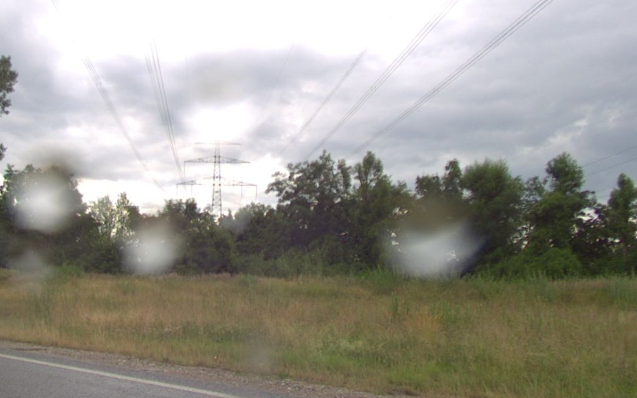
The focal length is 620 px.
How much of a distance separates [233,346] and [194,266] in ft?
106

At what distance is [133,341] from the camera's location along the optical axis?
35.2ft

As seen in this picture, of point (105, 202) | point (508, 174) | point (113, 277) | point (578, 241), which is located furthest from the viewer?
point (105, 202)

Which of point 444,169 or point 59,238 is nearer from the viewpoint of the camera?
point 444,169

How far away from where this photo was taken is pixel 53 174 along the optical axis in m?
62.4

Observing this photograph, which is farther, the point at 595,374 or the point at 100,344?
the point at 100,344

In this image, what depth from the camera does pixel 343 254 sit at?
46523 mm

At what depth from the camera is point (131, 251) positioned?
46.6m

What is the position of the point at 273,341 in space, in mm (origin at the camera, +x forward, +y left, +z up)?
(11373, 829, -2556)

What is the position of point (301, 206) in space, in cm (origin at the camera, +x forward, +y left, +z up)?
(4725, 138, -55)

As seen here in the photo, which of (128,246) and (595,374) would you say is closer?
(595,374)

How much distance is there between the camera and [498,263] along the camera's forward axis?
44.7 metres

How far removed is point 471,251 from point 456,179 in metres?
5.08

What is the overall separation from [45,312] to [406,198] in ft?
134

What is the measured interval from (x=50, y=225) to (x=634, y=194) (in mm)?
43905

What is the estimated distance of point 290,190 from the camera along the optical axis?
156ft

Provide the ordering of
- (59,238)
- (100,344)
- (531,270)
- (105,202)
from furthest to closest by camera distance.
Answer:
(105,202), (59,238), (531,270), (100,344)

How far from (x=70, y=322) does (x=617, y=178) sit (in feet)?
138

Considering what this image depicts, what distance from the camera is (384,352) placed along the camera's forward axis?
9.55 m

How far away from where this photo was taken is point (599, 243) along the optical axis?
141 ft

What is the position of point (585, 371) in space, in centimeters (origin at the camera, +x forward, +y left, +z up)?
(864, -337, -218)

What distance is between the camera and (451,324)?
39.2ft

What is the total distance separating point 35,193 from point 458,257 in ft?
130
